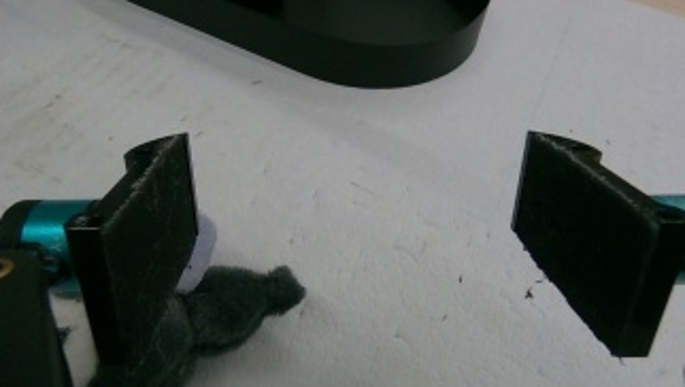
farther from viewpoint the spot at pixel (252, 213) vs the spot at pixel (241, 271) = the spot at pixel (252, 213)
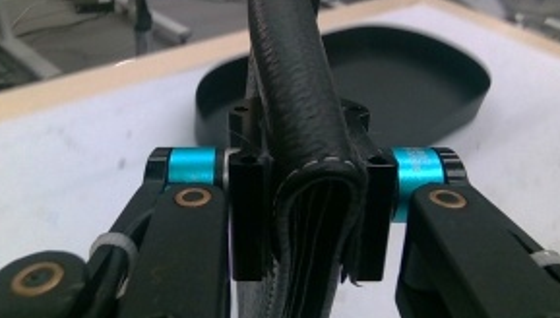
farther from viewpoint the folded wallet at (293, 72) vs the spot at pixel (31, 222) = the spot at pixel (31, 222)
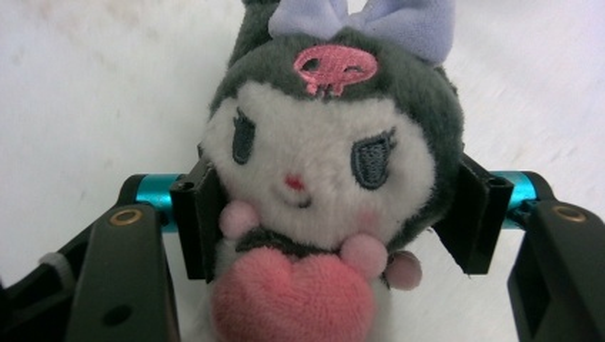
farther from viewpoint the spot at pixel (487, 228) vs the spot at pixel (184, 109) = the spot at pixel (184, 109)
